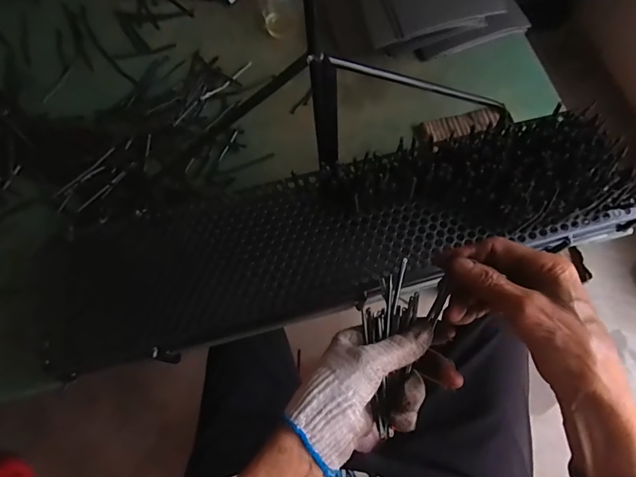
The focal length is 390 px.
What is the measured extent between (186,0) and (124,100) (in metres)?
0.201

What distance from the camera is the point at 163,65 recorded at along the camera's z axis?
1.908 ft

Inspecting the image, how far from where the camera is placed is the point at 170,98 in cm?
56.0

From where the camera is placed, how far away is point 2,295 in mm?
471

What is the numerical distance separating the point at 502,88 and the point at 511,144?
0.696ft

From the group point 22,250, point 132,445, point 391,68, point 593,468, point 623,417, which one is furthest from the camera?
point 132,445

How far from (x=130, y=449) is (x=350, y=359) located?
34.32 inches

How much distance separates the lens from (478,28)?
21.92 inches

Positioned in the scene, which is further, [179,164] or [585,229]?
[179,164]

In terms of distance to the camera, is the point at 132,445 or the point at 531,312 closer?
the point at 531,312

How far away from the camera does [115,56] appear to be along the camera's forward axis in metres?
0.588

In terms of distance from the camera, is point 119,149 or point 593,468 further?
point 119,149

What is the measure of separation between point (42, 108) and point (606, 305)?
52.32 inches

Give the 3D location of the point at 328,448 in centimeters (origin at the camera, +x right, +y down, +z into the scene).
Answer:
(0.8, 14.7, 27.3)

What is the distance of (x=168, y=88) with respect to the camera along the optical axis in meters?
0.567

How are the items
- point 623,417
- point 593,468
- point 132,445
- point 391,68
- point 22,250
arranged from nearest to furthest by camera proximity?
point 623,417
point 593,468
point 22,250
point 391,68
point 132,445

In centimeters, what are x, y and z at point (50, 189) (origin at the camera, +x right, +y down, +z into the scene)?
(-33.2, -6.1, 50.7)

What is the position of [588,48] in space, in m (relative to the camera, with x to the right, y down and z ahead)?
(0.822, -0.575, 1.153)

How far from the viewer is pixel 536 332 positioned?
260 millimetres

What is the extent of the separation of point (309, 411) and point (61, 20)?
67.3 centimetres

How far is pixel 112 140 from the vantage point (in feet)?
1.703

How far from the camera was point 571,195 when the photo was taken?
14.35 inches

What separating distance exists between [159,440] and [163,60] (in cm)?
83.0
